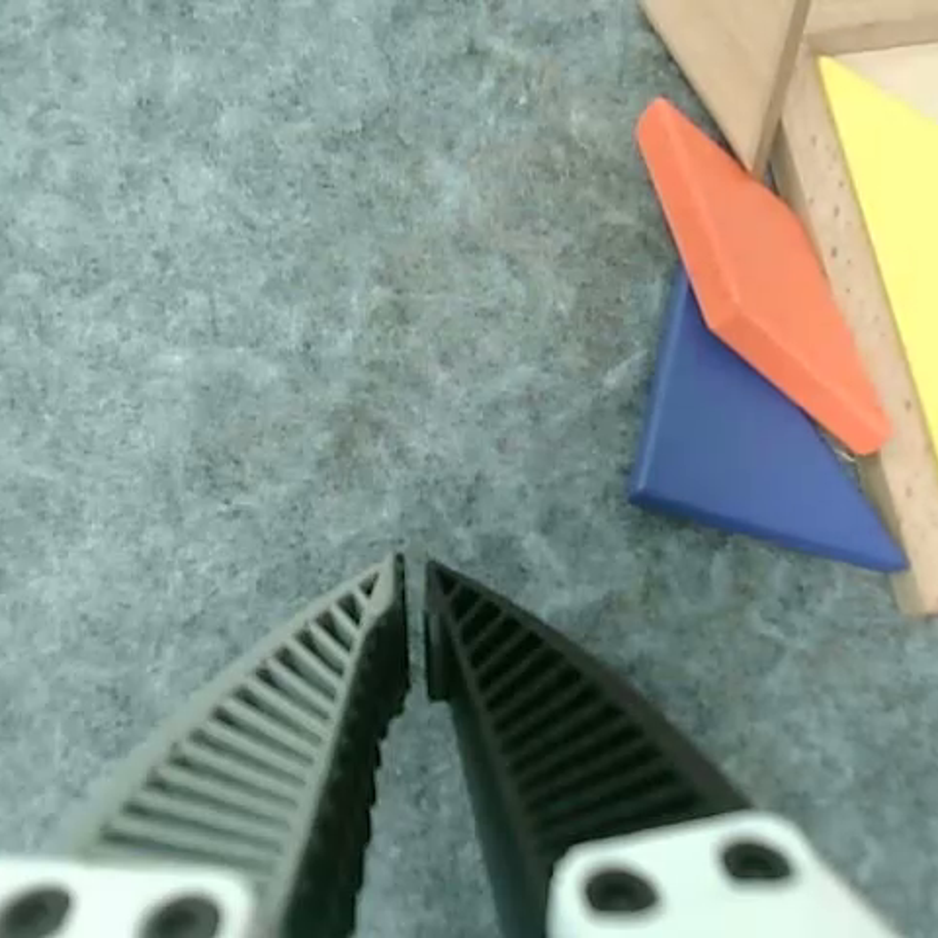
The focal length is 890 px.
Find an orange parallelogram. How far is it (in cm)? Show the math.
Location: (759, 274)
Edges: (683, 114), (821, 425)
Apparent size = sqrt((821 - 683)^2 + (425 - 114)^2) = 340 px
Physical size ≈ 5.9 cm
Distance = focal length * physical size / apparent size = 890 * 5.9 / 340 = 15.4 cm
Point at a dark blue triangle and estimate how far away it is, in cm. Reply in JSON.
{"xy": [743, 450], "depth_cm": 14.1}
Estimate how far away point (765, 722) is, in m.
0.142
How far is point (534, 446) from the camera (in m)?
0.144
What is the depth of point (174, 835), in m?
0.080
